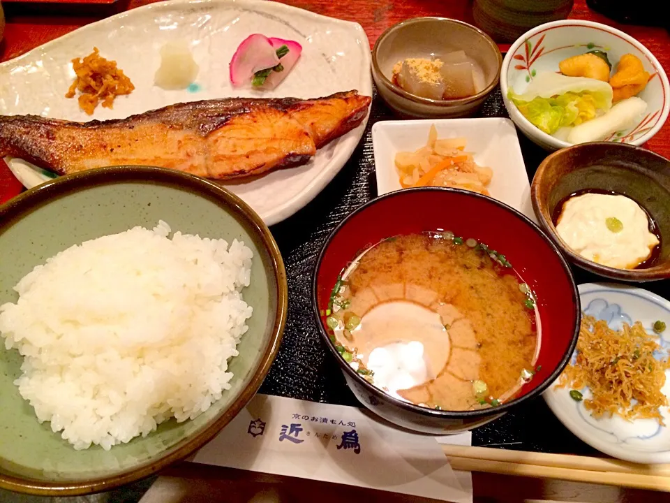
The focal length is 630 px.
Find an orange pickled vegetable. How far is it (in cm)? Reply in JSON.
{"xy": [98, 82], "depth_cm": 37.4}
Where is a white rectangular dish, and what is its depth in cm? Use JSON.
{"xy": [482, 147], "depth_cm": 35.2}
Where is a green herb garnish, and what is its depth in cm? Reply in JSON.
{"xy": [267, 71], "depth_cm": 37.7}
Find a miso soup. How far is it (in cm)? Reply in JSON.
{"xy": [436, 322], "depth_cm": 26.6}
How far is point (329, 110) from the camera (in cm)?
34.2
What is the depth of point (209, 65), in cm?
39.4
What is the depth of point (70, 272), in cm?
25.0
